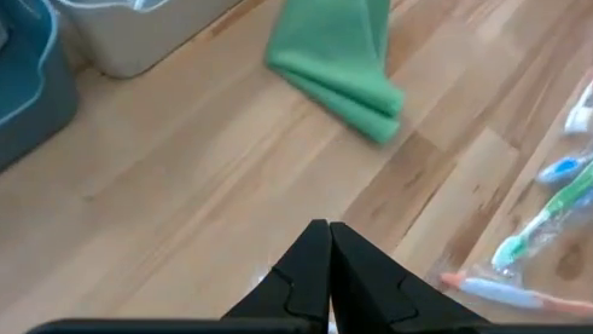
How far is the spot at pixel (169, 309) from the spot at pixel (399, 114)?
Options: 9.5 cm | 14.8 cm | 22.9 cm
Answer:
22.9 cm
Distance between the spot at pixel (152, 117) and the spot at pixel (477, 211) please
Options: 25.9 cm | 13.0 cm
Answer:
25.9 cm
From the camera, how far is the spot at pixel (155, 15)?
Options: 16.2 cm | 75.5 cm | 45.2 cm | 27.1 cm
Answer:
27.1 cm
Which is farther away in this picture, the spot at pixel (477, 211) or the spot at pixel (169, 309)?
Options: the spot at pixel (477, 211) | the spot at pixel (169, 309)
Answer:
the spot at pixel (477, 211)
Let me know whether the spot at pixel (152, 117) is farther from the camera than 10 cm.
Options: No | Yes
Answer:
Yes
